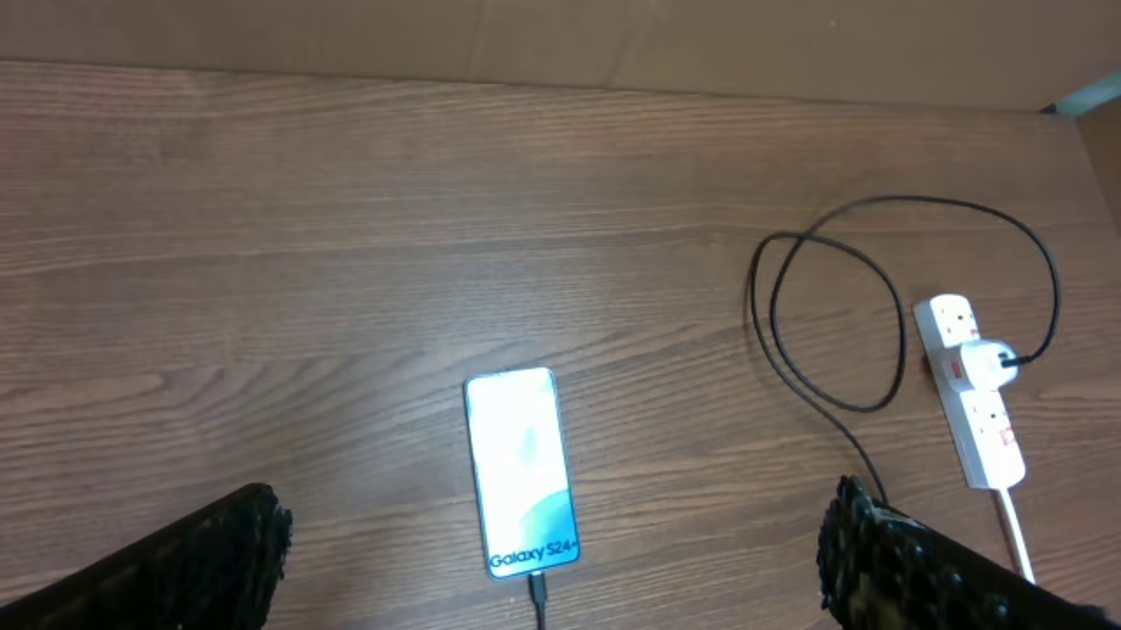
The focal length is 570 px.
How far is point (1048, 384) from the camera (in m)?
0.69
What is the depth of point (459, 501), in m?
0.45
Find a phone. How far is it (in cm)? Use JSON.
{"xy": [528, 510], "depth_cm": 45.8}
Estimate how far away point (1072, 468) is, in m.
0.66
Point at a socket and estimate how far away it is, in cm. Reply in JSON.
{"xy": [990, 454], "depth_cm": 59.6}
